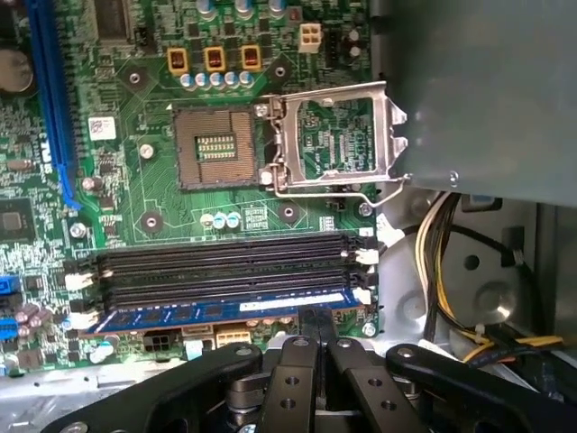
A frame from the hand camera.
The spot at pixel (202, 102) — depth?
About 0.185 meters.

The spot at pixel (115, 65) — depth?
About 0.179 meters.

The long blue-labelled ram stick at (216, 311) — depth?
About 0.181 meters.

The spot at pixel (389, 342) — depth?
About 0.224 meters.

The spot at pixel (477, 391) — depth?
About 0.087 meters.

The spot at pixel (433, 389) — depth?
About 0.098 meters.

